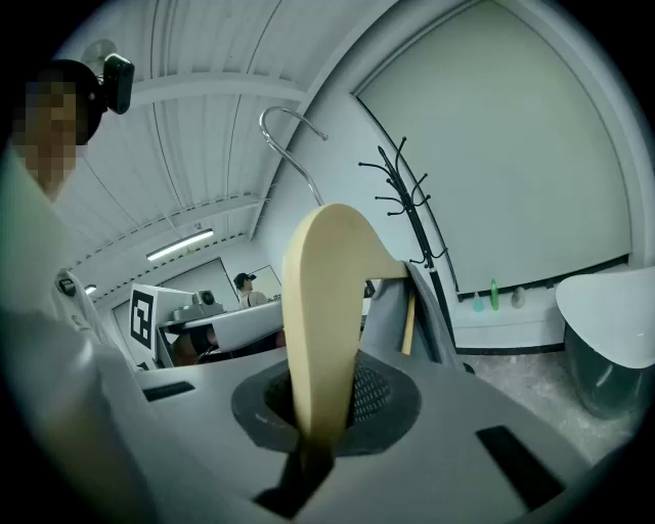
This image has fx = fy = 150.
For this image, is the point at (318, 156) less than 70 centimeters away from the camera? no
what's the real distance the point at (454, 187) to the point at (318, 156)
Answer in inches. 52.1 inches
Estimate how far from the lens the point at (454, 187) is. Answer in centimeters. 86.5 centimeters
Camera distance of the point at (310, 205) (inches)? 76.4 inches
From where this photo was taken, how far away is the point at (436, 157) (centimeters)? 86.4 centimeters
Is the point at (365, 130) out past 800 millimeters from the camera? yes
